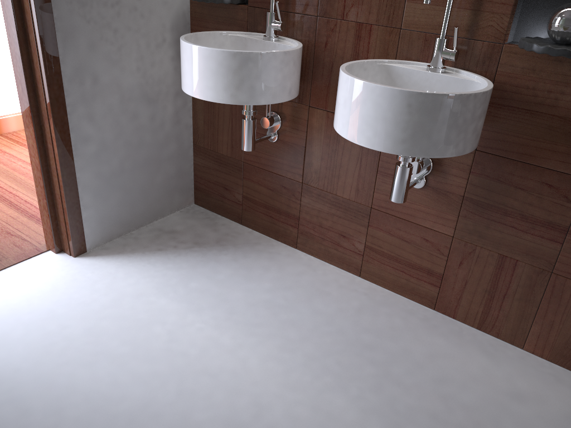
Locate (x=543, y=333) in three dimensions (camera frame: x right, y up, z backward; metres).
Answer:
(0.84, -0.39, -1.62)

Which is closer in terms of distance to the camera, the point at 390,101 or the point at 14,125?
the point at 390,101

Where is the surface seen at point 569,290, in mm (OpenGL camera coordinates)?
(874, -236, -1522)

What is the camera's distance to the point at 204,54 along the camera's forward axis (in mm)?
1534

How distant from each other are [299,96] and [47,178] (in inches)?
39.4

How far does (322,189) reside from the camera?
196 cm

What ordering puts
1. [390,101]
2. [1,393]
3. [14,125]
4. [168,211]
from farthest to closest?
[14,125] > [168,211] > [1,393] > [390,101]

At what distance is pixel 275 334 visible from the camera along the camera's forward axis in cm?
167

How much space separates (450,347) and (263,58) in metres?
1.13

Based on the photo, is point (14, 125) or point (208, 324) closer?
point (208, 324)

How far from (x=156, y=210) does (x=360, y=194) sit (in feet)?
3.19

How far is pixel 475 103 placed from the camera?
124cm

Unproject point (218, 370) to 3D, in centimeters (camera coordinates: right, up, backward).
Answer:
(-21, -48, -151)

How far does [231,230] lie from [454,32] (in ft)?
4.19

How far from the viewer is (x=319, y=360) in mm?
1575

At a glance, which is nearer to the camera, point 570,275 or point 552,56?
point 552,56

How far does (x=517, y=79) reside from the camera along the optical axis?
4.62 ft

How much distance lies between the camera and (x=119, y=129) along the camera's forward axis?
6.44ft

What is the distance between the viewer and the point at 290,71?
162 centimetres

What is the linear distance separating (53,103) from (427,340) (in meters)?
1.52

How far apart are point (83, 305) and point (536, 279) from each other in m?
1.52

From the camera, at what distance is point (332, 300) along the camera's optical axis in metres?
1.86

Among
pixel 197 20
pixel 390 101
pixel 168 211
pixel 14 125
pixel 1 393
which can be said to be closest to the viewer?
pixel 390 101
